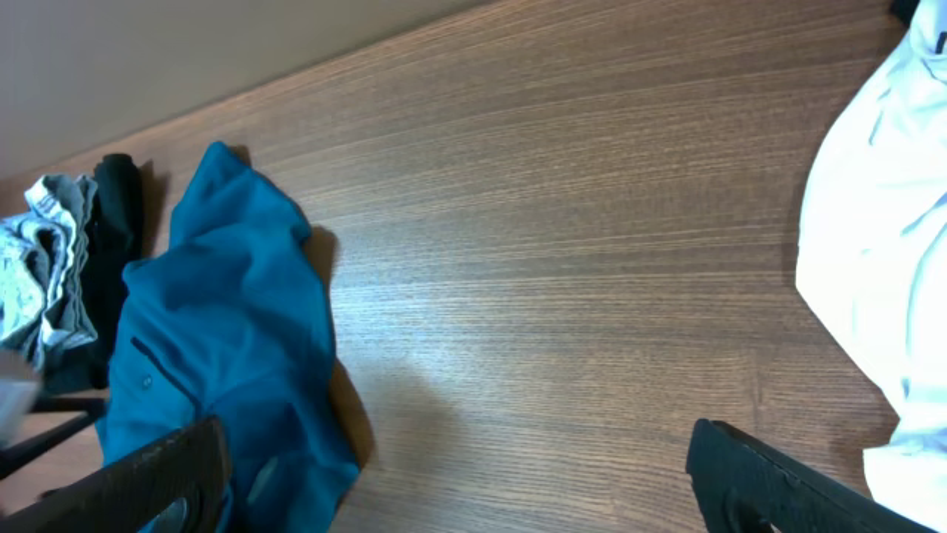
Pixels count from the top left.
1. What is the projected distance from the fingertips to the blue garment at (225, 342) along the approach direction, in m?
0.271 metres ahead.
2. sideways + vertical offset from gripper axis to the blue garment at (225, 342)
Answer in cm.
It's 21.0 centimetres left and 15.9 centimetres down in the gripper's frame.
